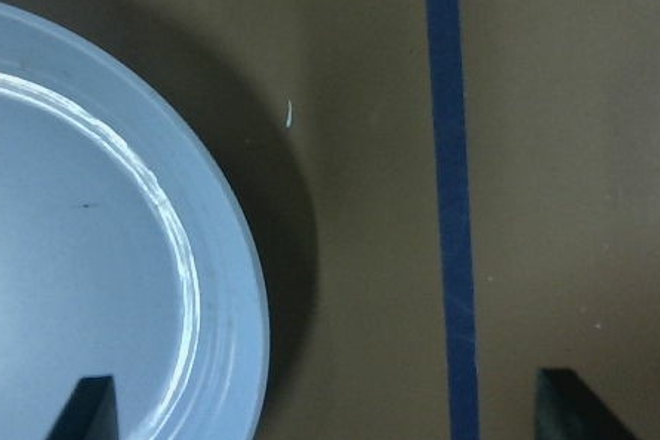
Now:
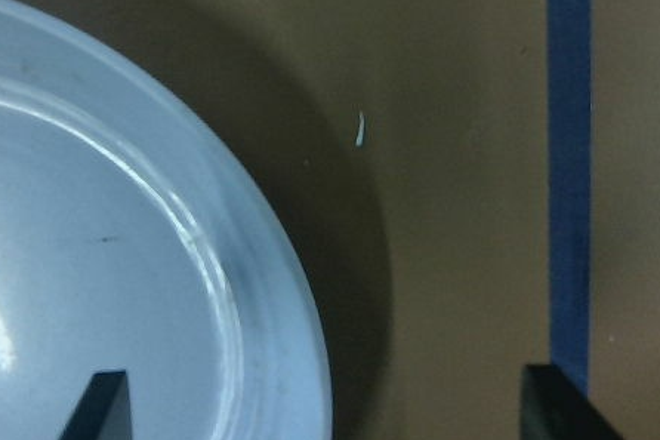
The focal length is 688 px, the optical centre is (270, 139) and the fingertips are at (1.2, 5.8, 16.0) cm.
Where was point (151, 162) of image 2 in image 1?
[126, 139]
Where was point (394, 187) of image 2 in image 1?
[316, 160]
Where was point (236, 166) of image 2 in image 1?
[196, 142]
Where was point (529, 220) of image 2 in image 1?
[421, 184]
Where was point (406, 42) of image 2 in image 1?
[322, 45]
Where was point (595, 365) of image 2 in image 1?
[480, 302]
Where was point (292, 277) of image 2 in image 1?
[238, 230]
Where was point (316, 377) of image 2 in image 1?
[258, 316]
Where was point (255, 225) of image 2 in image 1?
[209, 189]
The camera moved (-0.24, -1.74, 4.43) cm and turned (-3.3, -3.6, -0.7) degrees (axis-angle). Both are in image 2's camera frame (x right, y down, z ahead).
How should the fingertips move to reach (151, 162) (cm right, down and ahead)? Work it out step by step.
Match in image 1: (126, 139)
Lens distortion: small
Without the rotation = (126, 139) rotated by (3.3, 3.6, 0.7) degrees = (171, 98)
Disparity in y = 98 − 162 = -64 px
Pixels from centre = 98 − 139 = -41 px
Depth = (focal length × move down − pixels from centre × move ahead) / disparity = (688 × (-1.74) − (-41) × 4.43) / (-64) = (-1197.12 − (-181.63)) / (-64) = -1015.49 / (-64) = 15.9 cm
Right of the camera = (x − centre x) × depth / focal length = (151 − 270) × 15.9 / 688 = -2.8 cm
Down from the camera = (y − centre y) × depth / focal length = (162 − 139) × 15.9 / 688 = 0.5 cm
From the fingertips = (right, down, depth) − fingertips = (-2.8, 0.5, 15.9) − (1.2, 5.8, 16.0) = (-4.0, -5.3, -0.1) cm
If I closed now, would that point be between the fingertips? no
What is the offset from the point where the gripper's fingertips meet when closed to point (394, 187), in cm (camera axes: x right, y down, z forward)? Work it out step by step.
Match in image 1: (316, 160)
Lens distortion: small
Without the rotation = (316, 160) rotated by (3.3, 3.6, 0.7) degrees = (360, 121)
Disparity in y = 121 − 187 = -66 px
Pixels from centre = 121 − 139 = -18 px
Depth = (focal length × move down − pixels from centre × move ahead) / disparity = (688 × (-1.74) − (-18) × 4.43) / (-66) = (-1197.12 − (-79.74)) / (-66) = -1117.38 / (-66) = 16.9 cm
Right of the camera = (x − centre x) × depth / focal length = (394 − 270) × 16.9 / 688 = 3.0 cm
Down from the camera = (y − centre y) × depth / focal length = (187 − 139) × 16.9 / 688 = 1.2 cm
From the fingertips = (right, down, depth) − fingertips = (3.0, 1.2, 16.9) − (1.2, 5.8, 16.0) = (1.8, -4.6, 0.9) cm
If I closed now, would that point be between the fingertips? no
